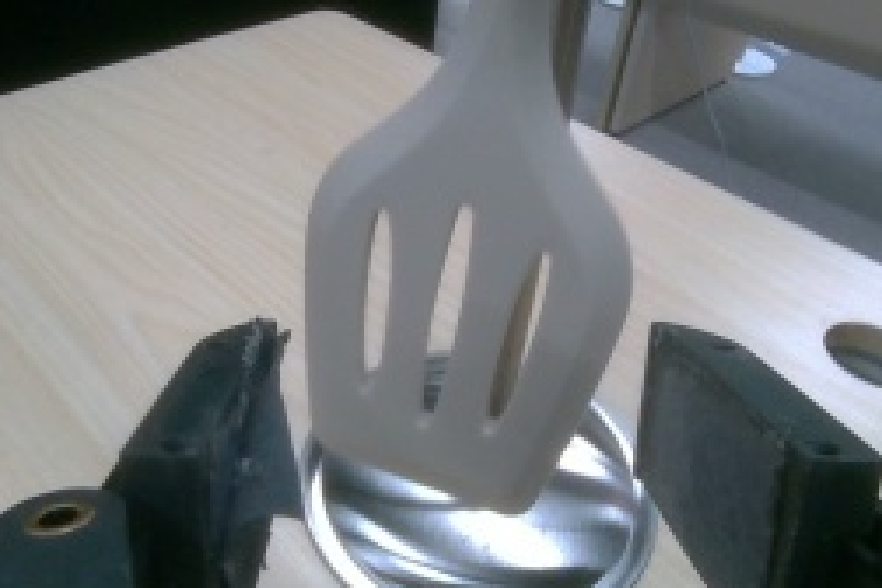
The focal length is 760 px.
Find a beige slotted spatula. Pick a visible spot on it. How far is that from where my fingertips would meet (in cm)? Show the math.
Where the fingertips would meet: at (450, 369), depth ≈ 11.2 cm
Beige slotted spatula: at (470, 152), depth ≈ 14.7 cm
Ahead = object depth - fingertip depth = 14.7 - 11.2 = 3.5 cm
Right of the fingertips ≈ 0.7 cm
Down from the fingertips ≈ -4.0 cm
Straight-line distance = sqrt(ahead^2 + right^2 + down^2) = sqrt(3.5^2 + 0.7^2 + (-4.0)^2) = 5.4 cm
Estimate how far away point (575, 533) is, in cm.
30.8
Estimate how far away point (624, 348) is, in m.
0.393
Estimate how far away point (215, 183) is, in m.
0.485
